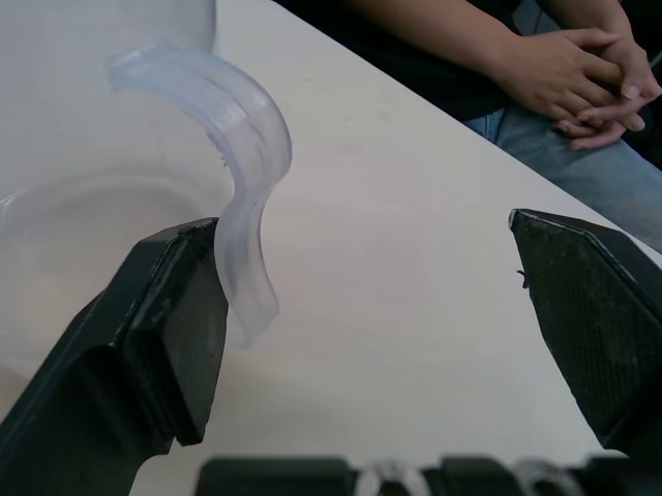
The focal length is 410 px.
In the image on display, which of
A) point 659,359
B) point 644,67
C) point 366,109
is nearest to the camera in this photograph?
point 659,359

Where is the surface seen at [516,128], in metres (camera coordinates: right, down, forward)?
(0.256, -0.160, 0.554)

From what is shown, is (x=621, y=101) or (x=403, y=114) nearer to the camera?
(x=403, y=114)

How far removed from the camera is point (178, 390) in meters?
0.06

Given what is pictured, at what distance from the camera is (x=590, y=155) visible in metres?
0.52

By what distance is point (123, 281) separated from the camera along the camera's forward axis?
6.3cm

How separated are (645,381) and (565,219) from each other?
3.7 cm

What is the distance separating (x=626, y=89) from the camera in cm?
46.5

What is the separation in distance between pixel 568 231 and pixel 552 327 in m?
0.02

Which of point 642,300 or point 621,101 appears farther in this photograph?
point 621,101

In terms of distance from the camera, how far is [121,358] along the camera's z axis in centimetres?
5.5

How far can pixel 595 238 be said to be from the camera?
7.1cm

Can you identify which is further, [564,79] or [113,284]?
[564,79]

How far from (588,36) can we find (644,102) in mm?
104

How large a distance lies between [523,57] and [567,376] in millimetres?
525

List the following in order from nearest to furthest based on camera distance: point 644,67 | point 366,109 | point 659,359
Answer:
point 659,359
point 366,109
point 644,67

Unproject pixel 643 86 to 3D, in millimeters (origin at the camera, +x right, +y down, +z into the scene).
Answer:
(362, -183, 462)

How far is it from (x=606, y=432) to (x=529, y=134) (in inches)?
22.11

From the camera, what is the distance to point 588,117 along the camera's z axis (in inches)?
19.37

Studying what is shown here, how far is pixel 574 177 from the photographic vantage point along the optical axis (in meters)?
0.52

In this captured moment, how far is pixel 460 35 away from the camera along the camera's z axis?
500mm

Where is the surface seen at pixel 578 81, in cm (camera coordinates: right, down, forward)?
(30.1, -19.8, 48.5)
